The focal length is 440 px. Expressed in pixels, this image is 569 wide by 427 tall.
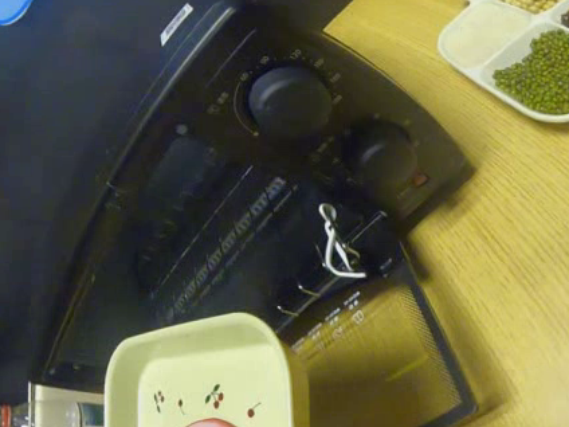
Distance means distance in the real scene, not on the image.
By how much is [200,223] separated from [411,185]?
18.4 cm

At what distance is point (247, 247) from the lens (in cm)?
32.4

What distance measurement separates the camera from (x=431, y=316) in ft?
0.647

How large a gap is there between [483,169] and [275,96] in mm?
147

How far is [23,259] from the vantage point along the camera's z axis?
618mm

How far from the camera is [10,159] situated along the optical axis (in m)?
0.453

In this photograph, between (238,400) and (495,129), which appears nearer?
(238,400)

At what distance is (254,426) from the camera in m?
0.144

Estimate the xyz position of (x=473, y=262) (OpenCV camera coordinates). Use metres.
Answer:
(0.109, 0.028, 0.231)

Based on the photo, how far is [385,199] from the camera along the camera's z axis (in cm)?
24.4

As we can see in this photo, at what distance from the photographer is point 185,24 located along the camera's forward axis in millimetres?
187

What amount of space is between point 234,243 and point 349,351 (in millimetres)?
142

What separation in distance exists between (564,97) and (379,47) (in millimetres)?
208

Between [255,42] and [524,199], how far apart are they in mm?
169

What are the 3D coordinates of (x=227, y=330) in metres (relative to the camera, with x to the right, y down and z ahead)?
(-0.023, 0.052, 0.163)

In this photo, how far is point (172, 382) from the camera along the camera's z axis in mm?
191

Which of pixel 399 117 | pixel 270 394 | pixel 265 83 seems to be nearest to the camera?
pixel 270 394

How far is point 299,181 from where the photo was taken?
0.740 feet

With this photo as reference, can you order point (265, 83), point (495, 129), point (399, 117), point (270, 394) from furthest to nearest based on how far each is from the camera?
1. point (495, 129)
2. point (399, 117)
3. point (265, 83)
4. point (270, 394)

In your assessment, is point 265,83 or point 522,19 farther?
point 522,19

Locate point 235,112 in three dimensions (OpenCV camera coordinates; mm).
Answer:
(-21, -52, 186)

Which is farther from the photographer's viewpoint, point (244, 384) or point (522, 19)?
point (522, 19)

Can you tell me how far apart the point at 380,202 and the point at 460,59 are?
142mm
